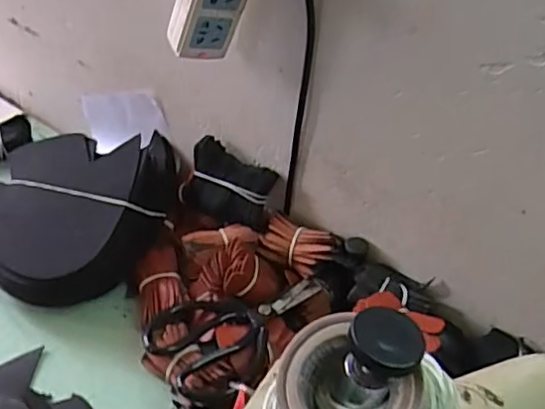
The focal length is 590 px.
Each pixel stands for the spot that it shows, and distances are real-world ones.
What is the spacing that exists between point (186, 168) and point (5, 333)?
0.268 m

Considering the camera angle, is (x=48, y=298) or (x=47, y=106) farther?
(x=47, y=106)

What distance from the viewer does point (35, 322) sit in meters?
0.582

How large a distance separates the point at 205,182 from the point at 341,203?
5.81 inches

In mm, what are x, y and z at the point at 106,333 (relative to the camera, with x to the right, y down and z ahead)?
(-166, 129, 585)

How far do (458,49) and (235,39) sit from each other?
19.8 centimetres

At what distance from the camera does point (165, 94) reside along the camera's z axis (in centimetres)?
66.3

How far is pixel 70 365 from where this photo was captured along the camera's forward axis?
0.550 m

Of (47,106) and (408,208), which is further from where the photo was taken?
(47,106)

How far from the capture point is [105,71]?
2.352ft

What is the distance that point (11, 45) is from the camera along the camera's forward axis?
764 mm

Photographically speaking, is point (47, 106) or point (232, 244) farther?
point (47, 106)

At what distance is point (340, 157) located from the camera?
57.3 centimetres

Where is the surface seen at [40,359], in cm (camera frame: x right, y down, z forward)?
(-22.1, 14.8, 55.3)

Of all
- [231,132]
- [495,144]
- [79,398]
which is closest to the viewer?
[495,144]

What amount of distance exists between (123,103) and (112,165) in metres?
0.127

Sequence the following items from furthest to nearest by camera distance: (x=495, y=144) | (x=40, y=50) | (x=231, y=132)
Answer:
(x=40, y=50), (x=231, y=132), (x=495, y=144)

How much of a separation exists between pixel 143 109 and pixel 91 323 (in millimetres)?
256

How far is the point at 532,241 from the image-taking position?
1.662 feet

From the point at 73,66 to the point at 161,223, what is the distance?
239mm

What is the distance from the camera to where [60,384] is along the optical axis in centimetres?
53.2

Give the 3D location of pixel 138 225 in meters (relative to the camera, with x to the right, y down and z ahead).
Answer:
(-0.142, 0.023, 0.621)

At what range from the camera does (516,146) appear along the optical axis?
0.467m
